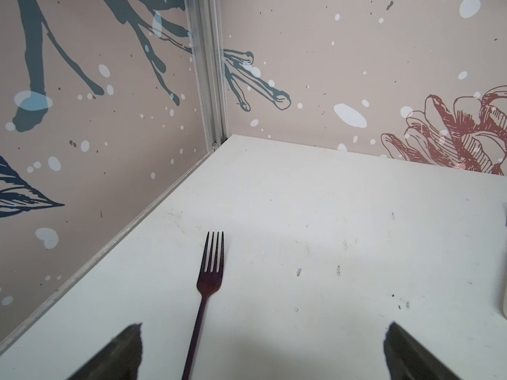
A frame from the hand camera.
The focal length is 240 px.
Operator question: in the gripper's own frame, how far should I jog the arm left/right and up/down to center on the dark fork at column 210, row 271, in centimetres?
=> left: 5, down: 9
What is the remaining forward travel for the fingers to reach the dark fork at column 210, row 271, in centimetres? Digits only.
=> 13
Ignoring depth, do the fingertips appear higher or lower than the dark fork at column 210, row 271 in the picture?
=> lower
